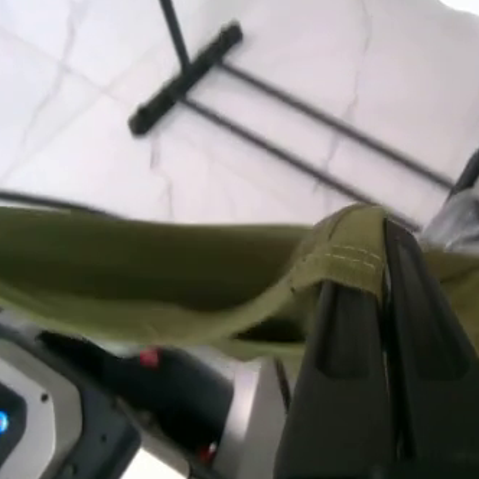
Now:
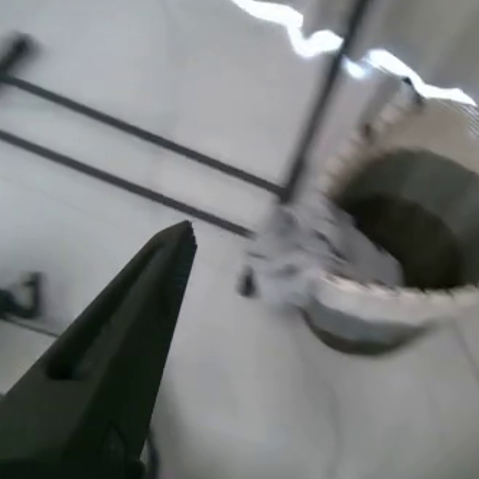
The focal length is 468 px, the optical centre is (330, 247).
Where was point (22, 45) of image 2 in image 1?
[232, 33]
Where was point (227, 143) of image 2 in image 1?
[406, 135]
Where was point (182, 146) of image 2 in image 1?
[361, 134]
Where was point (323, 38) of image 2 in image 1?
out of view
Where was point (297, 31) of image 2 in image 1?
out of view
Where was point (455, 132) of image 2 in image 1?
out of view
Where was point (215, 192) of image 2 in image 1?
[388, 183]
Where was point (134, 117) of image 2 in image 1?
[321, 103]
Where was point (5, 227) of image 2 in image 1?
[198, 194]
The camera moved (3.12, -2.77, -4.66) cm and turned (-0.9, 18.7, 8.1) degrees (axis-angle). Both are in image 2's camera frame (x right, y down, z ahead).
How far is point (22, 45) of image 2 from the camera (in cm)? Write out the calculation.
In image 1: (232, 33)
Lens distortion: too large to triangulate
Depth by eye ≈ 109.2 cm
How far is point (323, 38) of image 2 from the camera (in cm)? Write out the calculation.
In image 1: out of view, so can't triangulate
Depth by eye ≈ 134.9 cm
